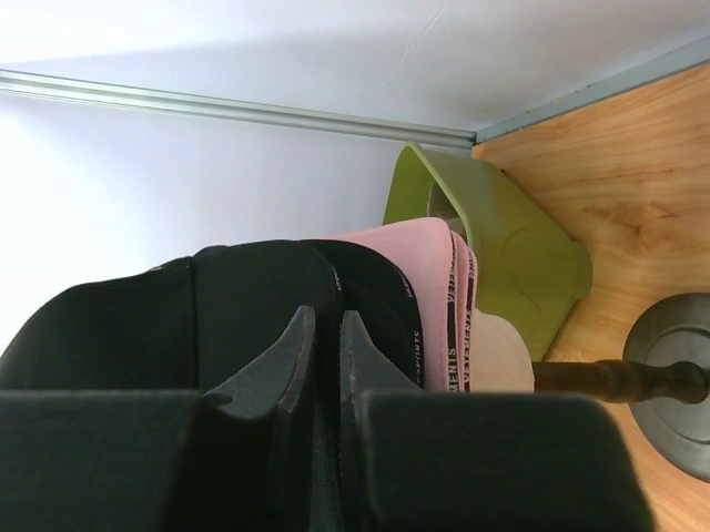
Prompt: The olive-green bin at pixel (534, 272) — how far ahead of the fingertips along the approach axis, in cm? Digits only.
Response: 22.7

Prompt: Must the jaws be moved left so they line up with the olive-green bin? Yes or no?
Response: No.

